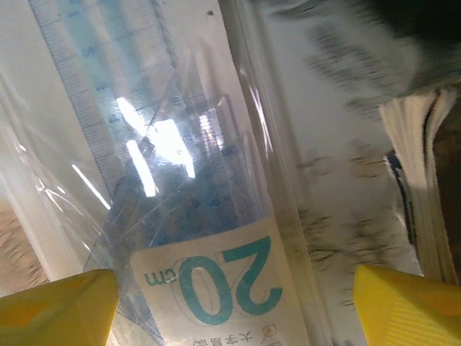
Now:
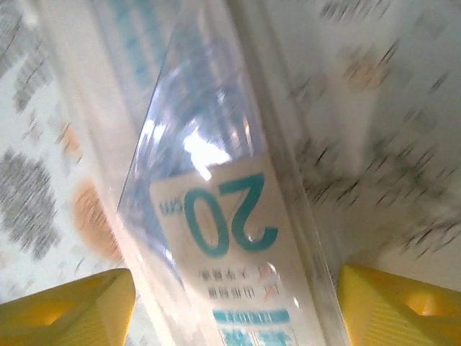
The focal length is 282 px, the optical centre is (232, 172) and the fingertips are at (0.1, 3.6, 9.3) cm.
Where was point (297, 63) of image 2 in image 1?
[309, 145]
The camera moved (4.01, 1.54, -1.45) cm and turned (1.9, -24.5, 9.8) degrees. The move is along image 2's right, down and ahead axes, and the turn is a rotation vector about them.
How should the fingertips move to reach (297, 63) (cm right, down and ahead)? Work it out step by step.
Same point in image 1: (309, 145)
Lens distortion: small
Without the rotation = (309, 145) rotated by (-1.9, 24.5, -9.8) degrees = (458, 121)
Parallax in x = 458 - 297 = 161 px
Pixels from centre = 458 - 232 = 226 px
Depth = (focal length * move right - pixels from centre * move ahead) / parallax = (282 * 4.01 - 226 * (-1.45)) / 161 = (1130.82 - (-327.7)) / 161 = 1458.52 / 161 = 9.1 cm
Right of the camera = (x - centre x) * depth / focal length = (297 - 232) * 9.1 / 282 = 2.1 cm
Down from the camera = (y - centre y) * depth / focal length = (63 - 172) * 9.1 / 282 = -3.5 cm
Offset = (right, down, depth) - fingertips = (2.1, -3.5, 9.1) - (0.1, 3.6, 9.3) = (2.0, -7.1, -0.2) cm
Between the fingers? no
